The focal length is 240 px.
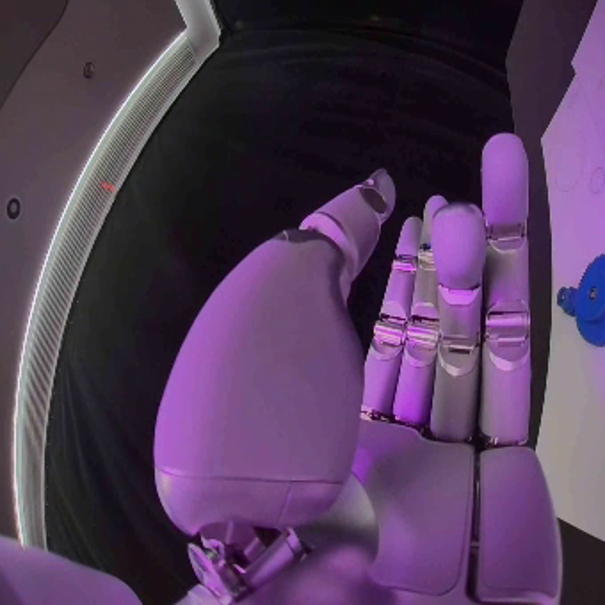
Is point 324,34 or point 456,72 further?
point 324,34

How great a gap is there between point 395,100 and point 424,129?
6.41 inches

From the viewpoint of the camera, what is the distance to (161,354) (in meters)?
0.733

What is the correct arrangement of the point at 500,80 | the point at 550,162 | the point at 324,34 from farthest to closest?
1. the point at 324,34
2. the point at 500,80
3. the point at 550,162

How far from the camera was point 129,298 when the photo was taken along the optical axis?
2.756 feet

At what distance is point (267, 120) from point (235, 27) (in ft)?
3.675

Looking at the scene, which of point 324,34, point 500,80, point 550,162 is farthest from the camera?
point 324,34

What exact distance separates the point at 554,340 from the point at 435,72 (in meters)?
1.068

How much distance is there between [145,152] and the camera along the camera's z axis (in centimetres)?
109.6

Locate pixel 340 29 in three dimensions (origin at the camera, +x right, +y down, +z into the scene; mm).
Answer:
(156, -1196, 967)

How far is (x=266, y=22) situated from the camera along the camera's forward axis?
3.857ft

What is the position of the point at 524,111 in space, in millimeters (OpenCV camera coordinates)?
(422, -300, 273)

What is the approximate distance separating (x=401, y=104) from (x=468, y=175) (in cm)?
35.2

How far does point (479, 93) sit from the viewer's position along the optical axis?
65.7 centimetres

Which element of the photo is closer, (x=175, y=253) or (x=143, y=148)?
(x=175, y=253)

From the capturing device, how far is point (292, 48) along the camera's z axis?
3.278ft

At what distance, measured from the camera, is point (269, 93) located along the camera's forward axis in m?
0.916

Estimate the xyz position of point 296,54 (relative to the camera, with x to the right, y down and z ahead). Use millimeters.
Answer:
(-75, -1004, 973)

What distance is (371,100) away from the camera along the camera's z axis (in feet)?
2.511

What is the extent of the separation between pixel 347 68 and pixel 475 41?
2.402ft

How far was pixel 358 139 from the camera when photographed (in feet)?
2.388

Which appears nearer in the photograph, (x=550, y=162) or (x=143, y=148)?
(x=550, y=162)

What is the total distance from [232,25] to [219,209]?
1.426 m
